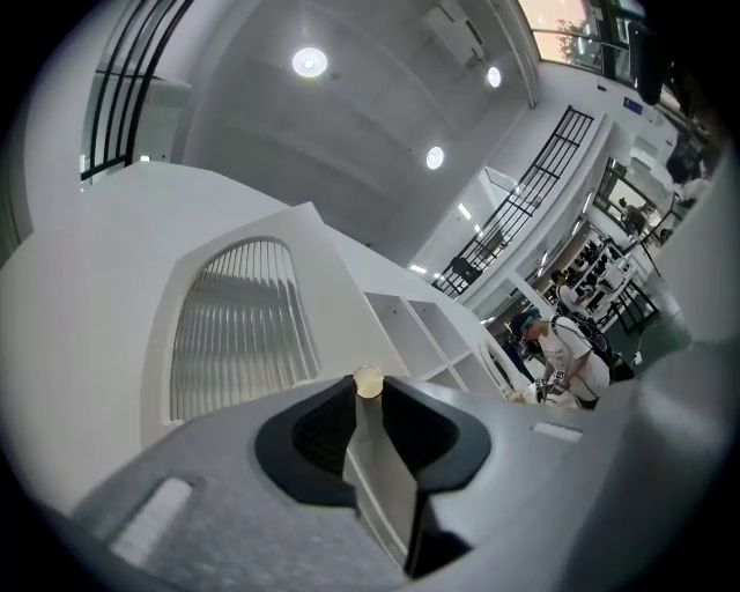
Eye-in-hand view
Any idea how far the spot at pixel (x=505, y=273) is from the spot at pixel (x=471, y=250)?
A) 0.67 meters
B) 1.37 meters
C) 1.95 meters
D) 0.96 meters

B) 1.37 meters

Which lies at a shorter distance from the camera: the spot at pixel (x=435, y=177) or the spot at pixel (x=463, y=345)?
A) the spot at pixel (x=463, y=345)
B) the spot at pixel (x=435, y=177)

A) the spot at pixel (x=463, y=345)

Distance between the spot at pixel (x=283, y=192) and the spot at pixel (x=463, y=345) please
A) 7.85 meters
B) 4.48 meters

B) 4.48 meters

which one is more distant the spot at pixel (x=505, y=273) or the spot at pixel (x=471, y=250)
A) the spot at pixel (x=505, y=273)
B) the spot at pixel (x=471, y=250)

B) the spot at pixel (x=471, y=250)

What's the length of the vector from the spot at pixel (x=494, y=242) to the spot at pixel (x=435, y=177)?
A) 2.45 meters
B) 9.55 meters
C) 18.87 meters
D) 4.83 meters

A) 2.45 meters

Could you check if the spot at pixel (x=345, y=228) is closer to the camera than 2 meters?
A) No
B) Yes

A) No

Depth estimate for the spot at pixel (x=283, y=192), please.
A) 1.19 meters
B) 3.50 meters
C) 2.04 meters
D) 0.70 meters

B) 3.50 meters

